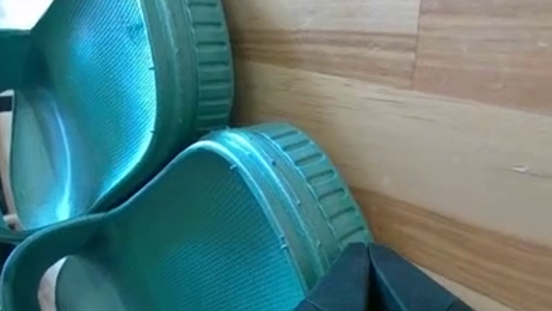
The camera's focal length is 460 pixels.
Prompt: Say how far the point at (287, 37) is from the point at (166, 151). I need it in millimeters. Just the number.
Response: 58

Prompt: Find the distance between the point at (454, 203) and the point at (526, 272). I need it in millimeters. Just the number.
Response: 21

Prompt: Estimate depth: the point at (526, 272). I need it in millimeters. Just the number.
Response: 91

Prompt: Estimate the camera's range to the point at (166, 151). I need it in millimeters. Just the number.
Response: 160

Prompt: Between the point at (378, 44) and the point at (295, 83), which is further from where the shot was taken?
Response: point at (295, 83)

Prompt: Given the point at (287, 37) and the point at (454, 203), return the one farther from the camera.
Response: point at (287, 37)

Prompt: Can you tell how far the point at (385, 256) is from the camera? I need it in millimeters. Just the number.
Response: 92

